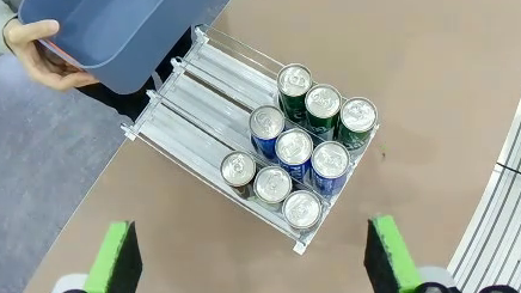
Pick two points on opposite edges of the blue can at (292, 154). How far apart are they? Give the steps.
Physical size ≈ 4.7 cm
Edges: (275, 152), (309, 157)
Size in pixels = √((309 − 275)² + (157 − 152)²) = 34 px
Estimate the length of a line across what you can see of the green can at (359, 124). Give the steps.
Physical size ≈ 4.9 cm
Edges: (340, 122), (374, 126)
Size in pixels = √((374 − 340)² + (126 − 122)²) = 34 px
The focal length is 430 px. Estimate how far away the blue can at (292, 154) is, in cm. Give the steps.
Depth = focal length × physical size ÷ size in pixels = 430 × 4.7 ÷ 34 = 59.4 cm
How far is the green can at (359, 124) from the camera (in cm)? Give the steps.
Depth = focal length × physical size ÷ size in pixels = 430 × 4.9 ÷ 34 = 62.0 cm
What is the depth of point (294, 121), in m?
0.688
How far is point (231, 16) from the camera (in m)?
0.842
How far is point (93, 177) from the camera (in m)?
1.696
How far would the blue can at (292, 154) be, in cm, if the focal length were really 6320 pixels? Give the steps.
Depth = focal length × physical size ÷ size in pixels = 6320 × 4.7 ÷ 34 = 873.6 cm
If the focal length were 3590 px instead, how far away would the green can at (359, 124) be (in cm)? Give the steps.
Depth = focal length × physical size ÷ size in pixels = 3590 × 4.9 ÷ 34 = 517.4 cm
